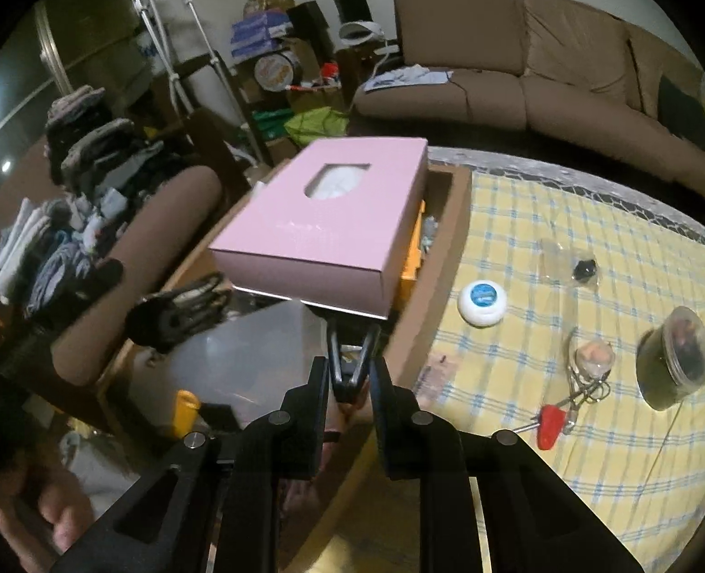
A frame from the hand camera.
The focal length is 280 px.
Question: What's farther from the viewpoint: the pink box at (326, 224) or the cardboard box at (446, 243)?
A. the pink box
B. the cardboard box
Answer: B

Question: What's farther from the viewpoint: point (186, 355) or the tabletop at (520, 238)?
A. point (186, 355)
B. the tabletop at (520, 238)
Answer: B

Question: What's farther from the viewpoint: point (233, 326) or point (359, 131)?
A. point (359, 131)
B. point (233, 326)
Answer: A

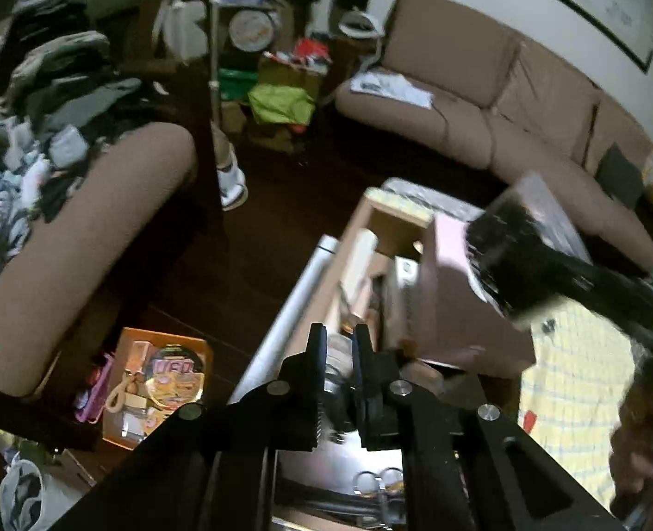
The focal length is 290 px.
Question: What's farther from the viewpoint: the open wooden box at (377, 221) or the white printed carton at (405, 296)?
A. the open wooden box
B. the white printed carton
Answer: A

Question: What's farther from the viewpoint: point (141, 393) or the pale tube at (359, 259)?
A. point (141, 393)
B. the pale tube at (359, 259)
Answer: A

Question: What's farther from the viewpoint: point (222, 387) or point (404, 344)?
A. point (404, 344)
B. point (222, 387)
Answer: B

